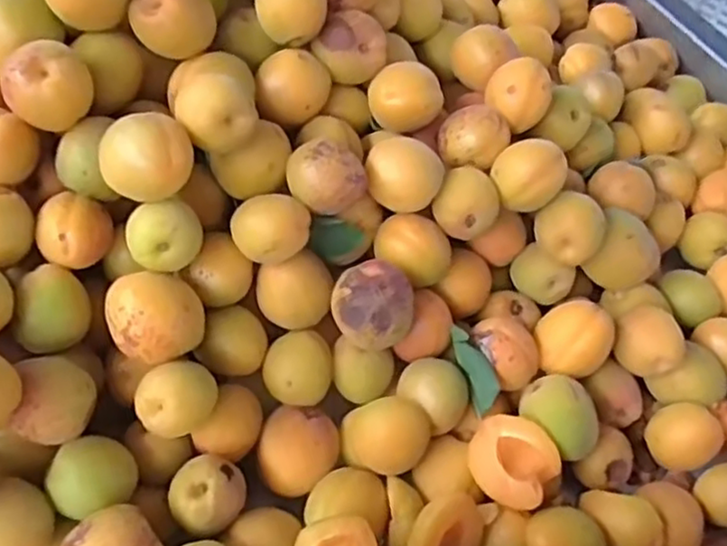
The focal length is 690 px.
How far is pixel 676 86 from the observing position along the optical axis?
560 millimetres

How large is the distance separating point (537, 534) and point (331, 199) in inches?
7.85

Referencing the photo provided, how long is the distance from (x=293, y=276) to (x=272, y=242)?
2.9 cm

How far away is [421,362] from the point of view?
38.6 cm

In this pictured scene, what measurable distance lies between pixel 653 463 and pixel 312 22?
321 mm

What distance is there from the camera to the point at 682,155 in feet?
1.665

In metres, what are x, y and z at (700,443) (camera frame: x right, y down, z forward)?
(0.191, 0.097, 0.393)

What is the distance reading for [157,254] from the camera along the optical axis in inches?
13.34

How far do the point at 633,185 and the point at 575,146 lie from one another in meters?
0.045

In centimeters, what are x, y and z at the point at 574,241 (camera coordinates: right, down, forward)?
(12.1, -1.8, 39.7)

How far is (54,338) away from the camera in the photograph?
336 mm

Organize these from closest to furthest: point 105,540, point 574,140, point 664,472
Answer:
point 105,540
point 664,472
point 574,140

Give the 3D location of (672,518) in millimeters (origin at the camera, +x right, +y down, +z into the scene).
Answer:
(161, 128, 360)

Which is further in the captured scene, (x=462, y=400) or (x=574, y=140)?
(x=574, y=140)

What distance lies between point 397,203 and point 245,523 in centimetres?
18.6

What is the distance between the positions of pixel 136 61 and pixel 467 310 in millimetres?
234

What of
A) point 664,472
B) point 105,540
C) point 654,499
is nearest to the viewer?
point 105,540

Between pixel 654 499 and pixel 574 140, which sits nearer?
pixel 654 499

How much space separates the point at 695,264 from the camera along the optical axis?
0.484 meters

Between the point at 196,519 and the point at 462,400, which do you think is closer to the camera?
the point at 196,519

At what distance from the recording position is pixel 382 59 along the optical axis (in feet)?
1.337

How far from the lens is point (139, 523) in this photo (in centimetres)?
31.2

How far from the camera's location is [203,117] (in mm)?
335
